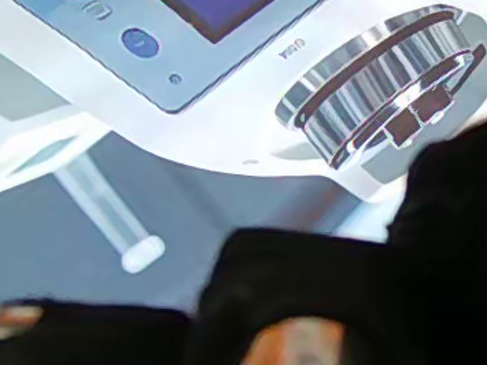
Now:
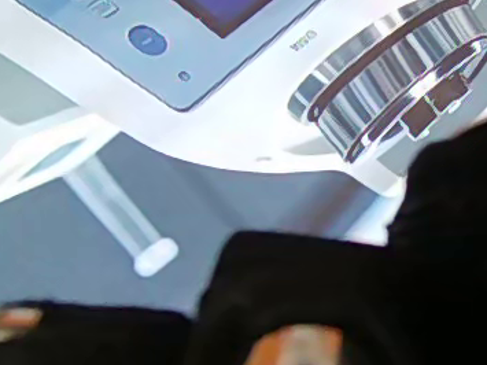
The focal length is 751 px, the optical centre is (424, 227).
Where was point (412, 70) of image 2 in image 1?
[397, 81]
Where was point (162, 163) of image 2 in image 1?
[151, 163]
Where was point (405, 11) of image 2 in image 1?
[391, 24]
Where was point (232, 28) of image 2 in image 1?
[223, 33]
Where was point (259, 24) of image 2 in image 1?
[250, 30]
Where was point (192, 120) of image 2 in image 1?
[182, 121]
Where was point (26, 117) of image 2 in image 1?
[19, 113]
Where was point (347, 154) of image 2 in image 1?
[332, 160]
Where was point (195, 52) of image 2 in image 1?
[186, 56]
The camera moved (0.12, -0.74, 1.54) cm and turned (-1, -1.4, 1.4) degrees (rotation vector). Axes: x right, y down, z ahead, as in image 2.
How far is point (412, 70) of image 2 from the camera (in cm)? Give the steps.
In image 1: (397, 81)
Lens distortion: small
With the camera's turn undone = (397, 81) rotated by (1, 1.4, -1.4) degrees = (412, 68)
Shift in y = 68 − 70 = -2 px, too small to triangulate
Depth ≈ 81.8 cm
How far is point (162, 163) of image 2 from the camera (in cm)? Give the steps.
In image 1: (151, 163)
Lens distortion: small
With the camera's turn undone = (151, 163) rotated by (1, 1.4, -1.4) degrees = (170, 157)
Shift in x = 170 − 162 = 8 px, too small to triangulate
Depth ≈ 60.9 cm
